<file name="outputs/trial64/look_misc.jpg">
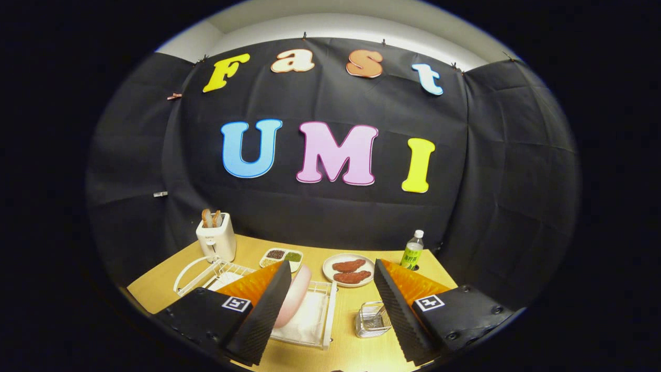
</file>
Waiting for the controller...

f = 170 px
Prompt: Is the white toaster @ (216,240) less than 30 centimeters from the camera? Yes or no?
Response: No

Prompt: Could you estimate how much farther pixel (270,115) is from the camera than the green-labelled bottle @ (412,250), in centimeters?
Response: 22.6 centimeters

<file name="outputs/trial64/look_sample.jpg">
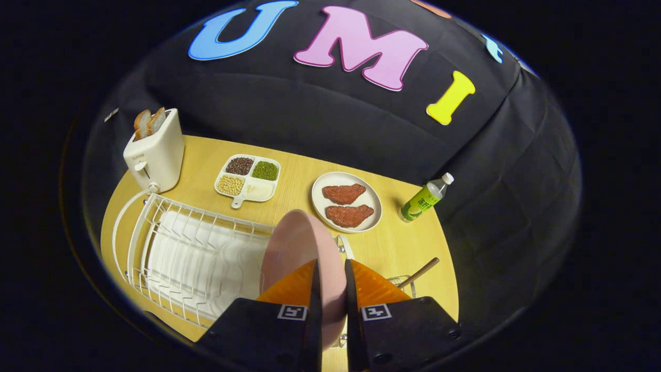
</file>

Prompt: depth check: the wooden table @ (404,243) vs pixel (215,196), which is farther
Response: The wooden table @ (404,243)

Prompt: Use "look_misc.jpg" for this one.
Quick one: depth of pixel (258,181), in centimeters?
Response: 74.8 centimeters

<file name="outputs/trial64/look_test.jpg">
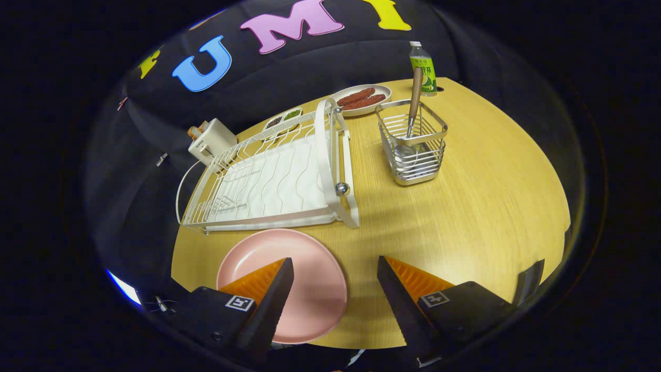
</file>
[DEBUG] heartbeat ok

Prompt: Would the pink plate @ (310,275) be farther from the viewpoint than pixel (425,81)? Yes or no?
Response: No

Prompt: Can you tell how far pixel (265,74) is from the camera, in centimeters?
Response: 51.5 centimeters

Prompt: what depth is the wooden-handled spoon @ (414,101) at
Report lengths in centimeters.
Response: 19.1 centimeters

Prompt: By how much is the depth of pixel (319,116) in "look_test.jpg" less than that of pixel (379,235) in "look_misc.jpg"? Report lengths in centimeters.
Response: 62.8 centimeters

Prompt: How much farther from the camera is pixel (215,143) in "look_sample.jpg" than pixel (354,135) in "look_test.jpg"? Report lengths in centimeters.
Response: 10.6 centimeters

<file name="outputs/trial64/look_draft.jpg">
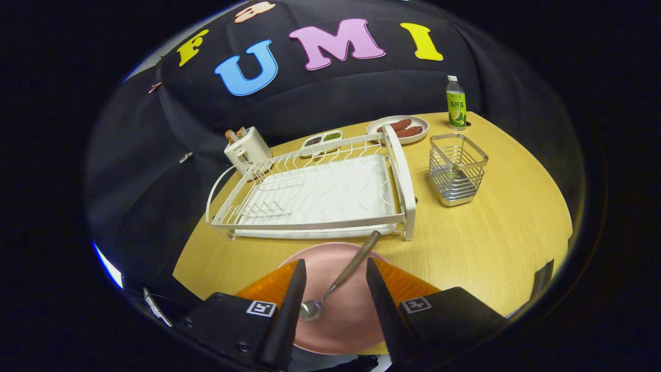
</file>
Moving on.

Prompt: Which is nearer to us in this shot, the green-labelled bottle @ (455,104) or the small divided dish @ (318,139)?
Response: The green-labelled bottle

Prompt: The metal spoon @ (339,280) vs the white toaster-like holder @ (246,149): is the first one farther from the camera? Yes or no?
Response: No

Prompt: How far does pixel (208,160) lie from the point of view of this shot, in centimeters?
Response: 84.9 centimeters

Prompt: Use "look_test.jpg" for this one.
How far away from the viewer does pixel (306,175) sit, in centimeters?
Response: 32.8 centimeters

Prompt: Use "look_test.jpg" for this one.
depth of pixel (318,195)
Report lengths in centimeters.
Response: 28.6 centimeters

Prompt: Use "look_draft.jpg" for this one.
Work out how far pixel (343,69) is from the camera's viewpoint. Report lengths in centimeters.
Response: 55.1 centimeters

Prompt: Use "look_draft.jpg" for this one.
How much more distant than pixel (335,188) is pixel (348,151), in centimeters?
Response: 10.9 centimeters

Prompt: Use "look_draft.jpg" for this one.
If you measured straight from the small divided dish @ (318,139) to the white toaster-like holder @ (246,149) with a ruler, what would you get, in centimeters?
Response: 26.3 centimeters

